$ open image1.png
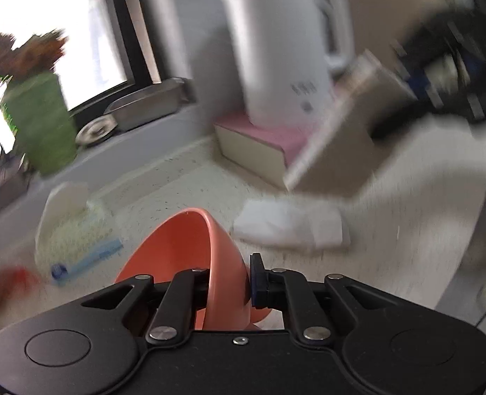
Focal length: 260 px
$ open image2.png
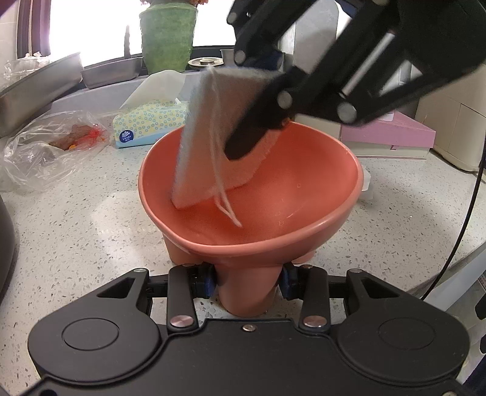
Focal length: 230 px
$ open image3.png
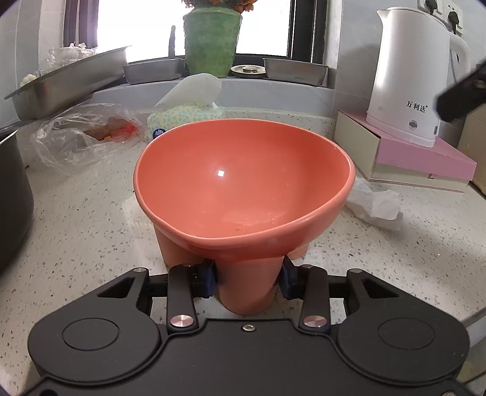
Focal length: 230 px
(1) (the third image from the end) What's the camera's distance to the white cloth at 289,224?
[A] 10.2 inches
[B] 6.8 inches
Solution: [A]
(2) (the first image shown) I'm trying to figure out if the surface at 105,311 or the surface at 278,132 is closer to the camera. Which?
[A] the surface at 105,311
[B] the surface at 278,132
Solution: [A]
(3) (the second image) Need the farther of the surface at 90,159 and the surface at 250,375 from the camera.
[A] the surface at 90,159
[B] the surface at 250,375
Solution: [A]
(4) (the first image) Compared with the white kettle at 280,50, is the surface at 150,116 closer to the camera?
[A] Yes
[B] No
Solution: [B]
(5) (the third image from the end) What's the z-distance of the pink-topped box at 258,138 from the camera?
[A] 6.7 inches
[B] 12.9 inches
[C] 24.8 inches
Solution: [B]
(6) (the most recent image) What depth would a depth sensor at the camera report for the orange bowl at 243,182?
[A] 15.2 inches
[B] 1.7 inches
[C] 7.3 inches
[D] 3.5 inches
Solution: [C]
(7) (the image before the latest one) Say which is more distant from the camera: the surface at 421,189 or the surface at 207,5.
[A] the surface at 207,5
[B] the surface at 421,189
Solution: [A]
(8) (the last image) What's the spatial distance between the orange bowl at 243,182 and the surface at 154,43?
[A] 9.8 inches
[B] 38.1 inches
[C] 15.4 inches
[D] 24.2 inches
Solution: [D]
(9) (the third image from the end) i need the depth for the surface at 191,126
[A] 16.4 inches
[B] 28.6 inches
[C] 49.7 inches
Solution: [A]
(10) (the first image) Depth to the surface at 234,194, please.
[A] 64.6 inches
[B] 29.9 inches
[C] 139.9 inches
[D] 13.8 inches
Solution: [D]
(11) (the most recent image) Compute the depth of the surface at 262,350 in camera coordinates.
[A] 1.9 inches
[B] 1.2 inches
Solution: [A]
